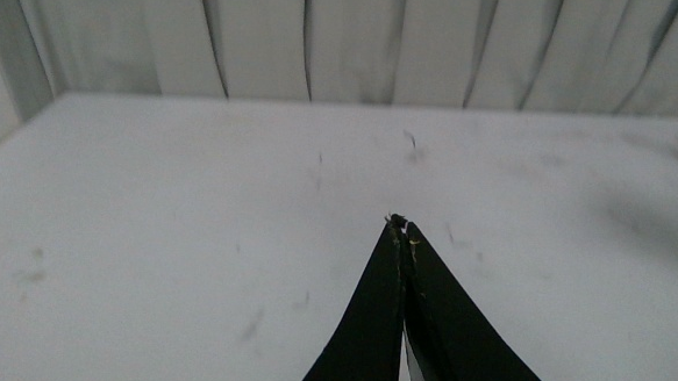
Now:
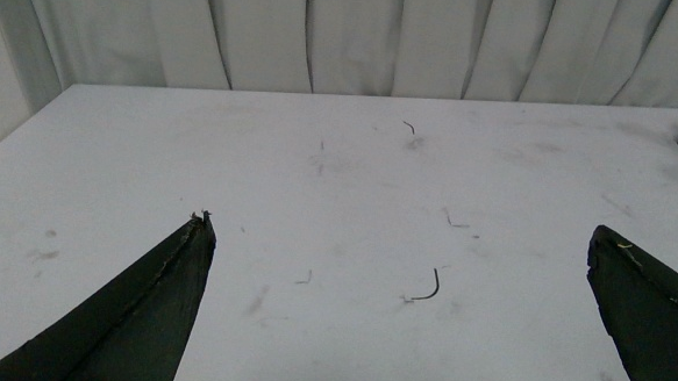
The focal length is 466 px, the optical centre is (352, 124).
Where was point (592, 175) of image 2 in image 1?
[598, 190]
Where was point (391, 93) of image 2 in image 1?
[391, 103]
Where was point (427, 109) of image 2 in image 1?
[428, 119]
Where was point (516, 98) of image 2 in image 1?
[520, 107]
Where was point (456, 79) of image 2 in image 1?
[458, 89]
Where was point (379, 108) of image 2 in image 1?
[379, 118]
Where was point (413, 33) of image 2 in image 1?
[414, 41]
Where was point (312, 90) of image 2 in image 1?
[310, 99]
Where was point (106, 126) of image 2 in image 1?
[98, 136]
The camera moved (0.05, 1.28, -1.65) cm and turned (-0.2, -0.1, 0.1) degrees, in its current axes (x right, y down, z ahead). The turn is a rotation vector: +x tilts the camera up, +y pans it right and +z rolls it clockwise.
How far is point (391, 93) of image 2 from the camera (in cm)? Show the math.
Same point in image 1: (391, 103)
Lens distortion: small
Corrected for the turn = (391, 103) rotated by (0.2, 0.1, -0.1) degrees = (392, 101)
Disparity in y = 101 - 93 = 8 px, too small to triangulate
Depth: about 69.8 cm
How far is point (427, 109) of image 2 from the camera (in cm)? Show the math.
Same point in image 1: (428, 119)
Lens distortion: small
Corrected for the turn = (428, 119) rotated by (0.2, 0.1, -0.1) degrees = (429, 117)
Disparity in y = 117 - 109 = 8 px, too small to triangulate
Depth: about 67.2 cm
